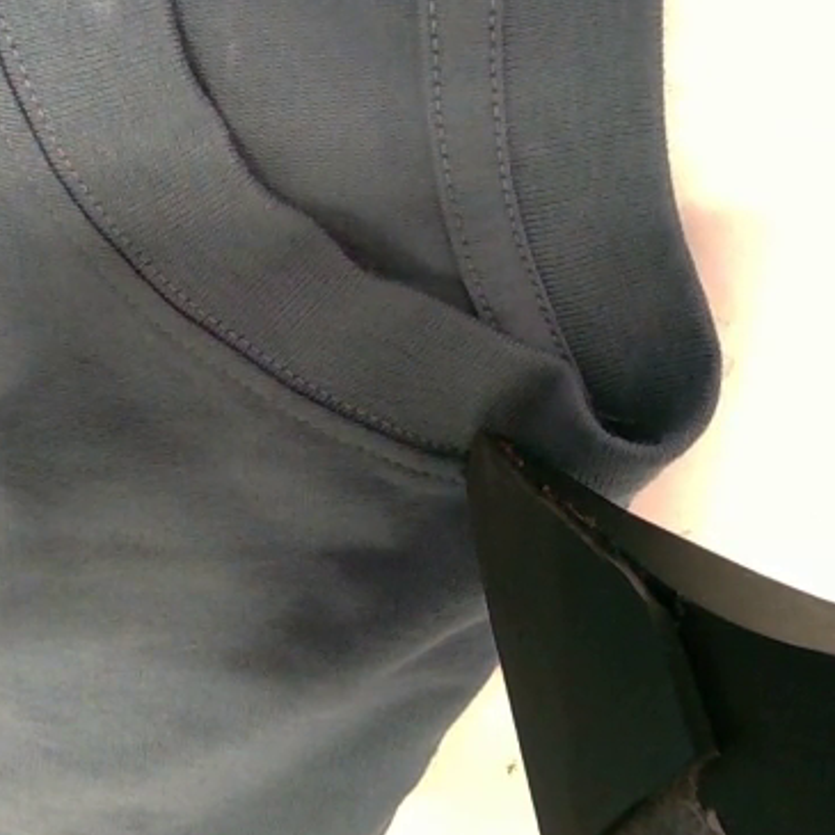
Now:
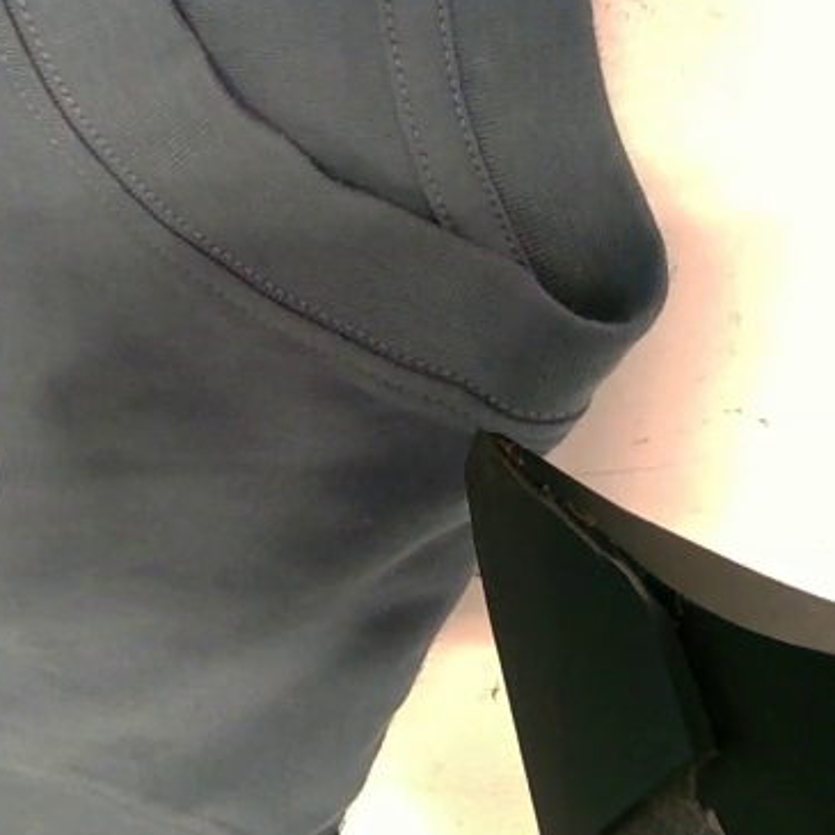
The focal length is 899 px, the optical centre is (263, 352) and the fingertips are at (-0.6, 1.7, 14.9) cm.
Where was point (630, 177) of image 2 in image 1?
[692, 281]
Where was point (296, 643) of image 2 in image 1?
[307, 729]
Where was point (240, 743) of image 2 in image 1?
[245, 820]
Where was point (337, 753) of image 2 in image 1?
out of view
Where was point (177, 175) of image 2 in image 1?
[192, 258]
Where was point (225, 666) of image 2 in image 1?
[232, 746]
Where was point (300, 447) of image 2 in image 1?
[317, 533]
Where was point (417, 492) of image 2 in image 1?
[441, 583]
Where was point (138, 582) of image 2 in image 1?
[142, 661]
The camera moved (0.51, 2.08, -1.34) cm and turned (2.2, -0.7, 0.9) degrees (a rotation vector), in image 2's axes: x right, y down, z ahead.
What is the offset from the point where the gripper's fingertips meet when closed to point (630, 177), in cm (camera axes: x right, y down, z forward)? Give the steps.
Same point in image 1: (692, 281)
Lens distortion: small
With the camera's turn undone = (692, 281) rotated by (-2.2, 0.7, -0.9) degrees = (704, 308)
Shift in y = 308 - 177 = 131 px
Pixels from centre = 308 - 352 = -44 px
Depth = (focal length * move down - pixels from centre * move ahead) / shift = (899 * 2.08 - (-44) * (-1.34)) / 131 = (1869.92 - 58.96) / 131 = 1810.96 / 131 = 13.8 cm
Right of the camera = (x - centre x) * depth / focal length = (630 - 263) * 13.8 / 899 = 5.6 cm
Down from the camera = (y - centre y) * depth / focal length = (177 - 352) * 13.8 / 899 = -2.7 cm
From the fingertips = (right, down, depth) - fingertips = (5.6, -2.7, 13.8) - (-0.6, 1.7, 14.9) = (6.2, -4.4, -1.1) cm
Would closing now pinch that exact spot? no
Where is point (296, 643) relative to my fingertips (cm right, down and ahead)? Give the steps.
Same point in image 1: (307, 729)
Lens distortion: small
With the camera's turn undone = (307, 729) rotated by (-2.2, 0.7, -0.9) degrees = (325, 770)
Shift in y = 770 - 643 = 127 px
Pixels from centre = 770 - 352 = 418 px
Depth = (focal length * move down - pixels from centre * move ahead) / shift = (899 * 2.08 - 418 * (-1.34)) / 127 = (1869.92 - (-560.12)) / 127 = 2430.04 / 127 = 19.1 cm
Right of the camera = (x - centre x) * depth / focal length = (296 - 263) * 19.1 / 899 = 0.7 cm
Down from the camera = (y - centre y) * depth / focal length = (643 - 352) * 19.1 / 899 = 6.2 cm
From the fingertips = (right, down, depth) - fingertips = (0.7, 6.2, 19.1) - (-0.6, 1.7, 14.9) = (1.3, 4.5, 4.2) cm
Would closing now pinch that exact spot? no
